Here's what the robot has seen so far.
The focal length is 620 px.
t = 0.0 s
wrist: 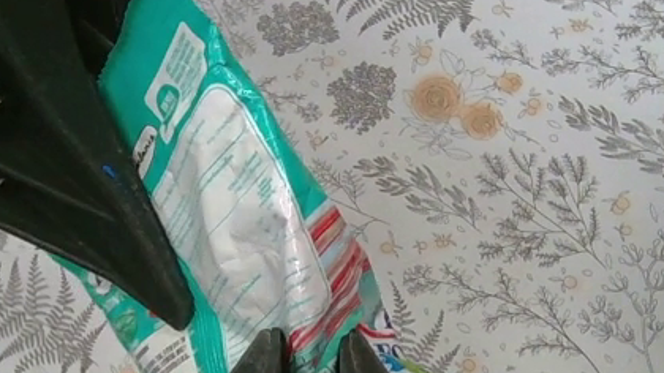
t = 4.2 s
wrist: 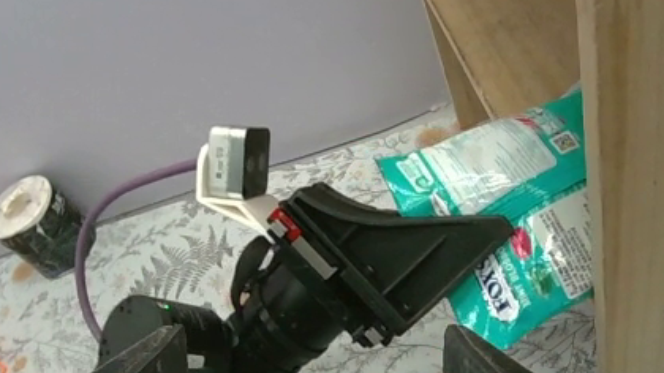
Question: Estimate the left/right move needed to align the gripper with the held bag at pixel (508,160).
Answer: 10.7cm right

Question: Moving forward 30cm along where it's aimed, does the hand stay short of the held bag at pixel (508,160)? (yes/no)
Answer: No

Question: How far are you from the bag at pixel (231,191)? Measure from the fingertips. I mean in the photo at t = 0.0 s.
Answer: 4.0cm

